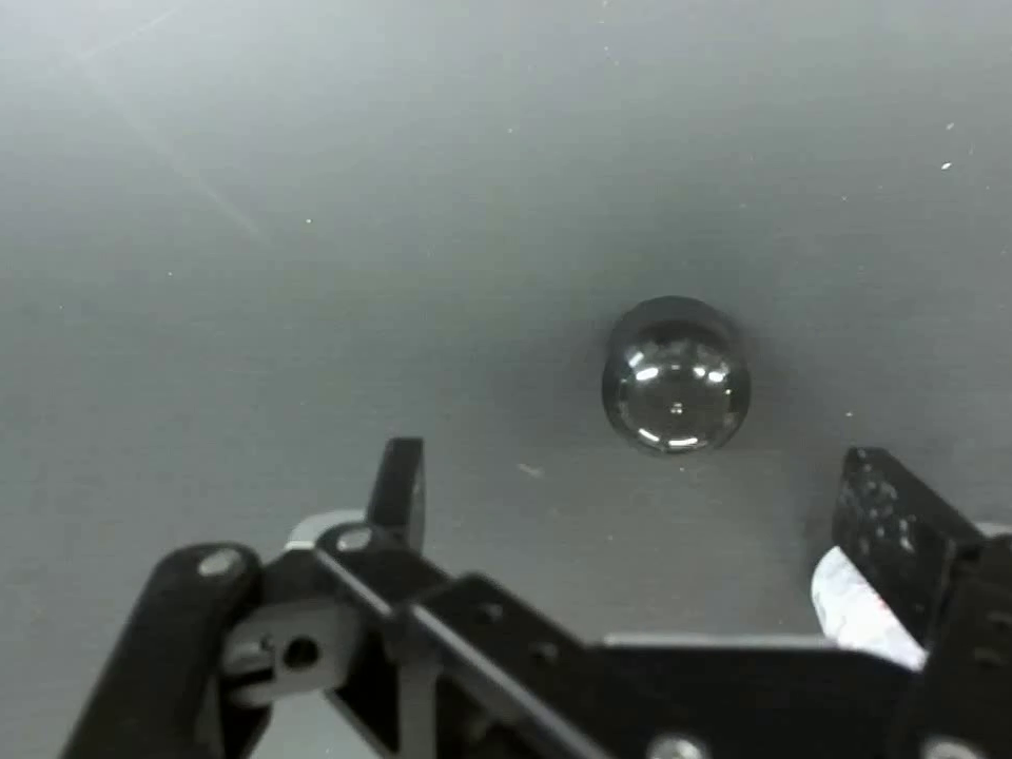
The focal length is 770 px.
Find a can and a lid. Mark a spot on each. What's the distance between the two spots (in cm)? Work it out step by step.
Can: at (855, 611), depth ≈ 29.1 cm
Lid: at (676, 391), depth ≈ 26.5 cm
Gap across the image ≈ 11.1 cm
Depth gap = 29.1 - 26.5 = 2.6 cm
Distance = √(gap across the image² + depth gap²) = √(11.1² + 2.6²) = 11.4 cm
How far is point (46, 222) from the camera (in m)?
0.344
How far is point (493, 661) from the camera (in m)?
0.083
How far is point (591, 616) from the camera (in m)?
0.358
